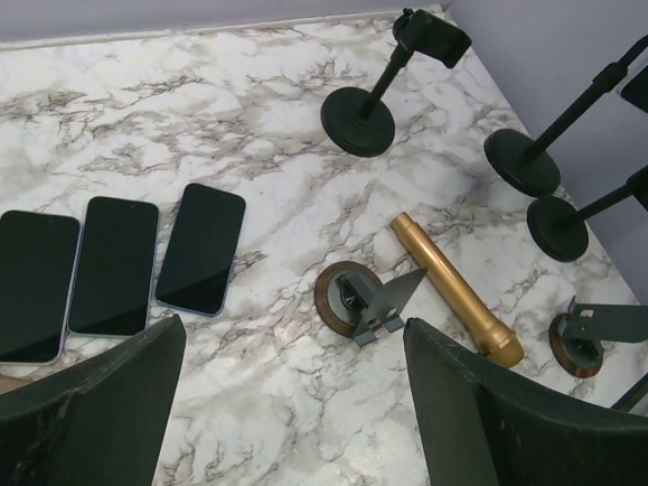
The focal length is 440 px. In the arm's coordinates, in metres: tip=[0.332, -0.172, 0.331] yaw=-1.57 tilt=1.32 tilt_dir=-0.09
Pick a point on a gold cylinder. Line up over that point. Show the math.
Gold cylinder: pixel (496, 342)
Spot straight below the gripper: (190, 423)
Gap right in the picture ≈ 0.343 m
Gap up in the picture ≈ 0.101 m
Picture right, in the arm's axes = (cos(yaw), sin(yaw)) = (cos(-1.57), sin(-1.57)) = (0.001, -1.000)
Picture up, in the arm's axes = (-sin(yaw), cos(yaw)) = (1.000, 0.001)
Move = gap right × picture right + gap up × picture up = 0.343 × (0.001, -1.000) + 0.101 × (1.000, 0.001) = (0.101, -0.343) m
New position = tip + move = (0.332, -0.172) + (0.101, -0.343) = (0.433, -0.515) m
Distance to move = √(0.101² + (-0.343)²) = 0.358 m
Already lined up (within 0.02 m)? 0.358 ≥ 0.02, so no
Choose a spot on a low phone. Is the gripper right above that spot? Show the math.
Low phone: pixel (115, 260)
Spot straight below the gripper: (190, 423)
Gap right in the picture ≈ -0.092 m
Gap up in the picture ≈ 0.150 m
Picture right, in the arm's axes = (cos(yaw), sin(yaw)) = (cos(-1.57), sin(-1.57)) = (0.001, -1.000)
Picture up, in the arm's axes = (-sin(yaw), cos(yaw)) = (1.000, 0.001)
Move = gap right × picture right + gap up × picture up = -0.092 × (0.001, -1.000) + 0.150 × (1.000, 0.001) = (0.150, 0.092) m
New position = tip + move = (0.332, -0.172) + (0.150, 0.092) = (0.482, -0.080) m
Distance to move = √(0.150² + 0.092²) = 0.176 m
Lined up (within 0.02 m)? 0.176 ≥ 0.02, so no
